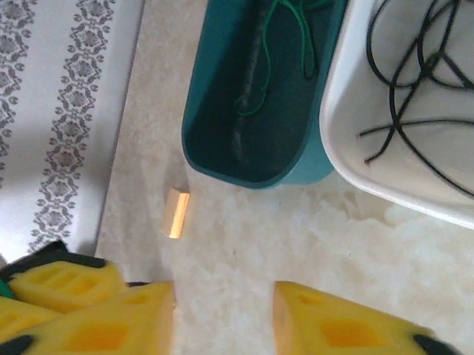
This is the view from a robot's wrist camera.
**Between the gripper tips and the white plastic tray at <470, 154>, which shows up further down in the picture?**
The gripper tips are further down in the picture.

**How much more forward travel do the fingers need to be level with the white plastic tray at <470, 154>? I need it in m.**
It's 0.120 metres.

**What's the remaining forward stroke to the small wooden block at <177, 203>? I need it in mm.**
Roughly 305 millimetres ahead of the tips.

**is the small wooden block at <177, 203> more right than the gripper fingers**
No.

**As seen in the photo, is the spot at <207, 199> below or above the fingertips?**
The spot at <207, 199> appears above the fingertips in the photo.

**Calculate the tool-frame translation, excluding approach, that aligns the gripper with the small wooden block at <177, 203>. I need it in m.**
Move 0.054 metres to the left and 0.158 metres down.

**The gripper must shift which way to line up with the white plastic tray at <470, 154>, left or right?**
That's right.

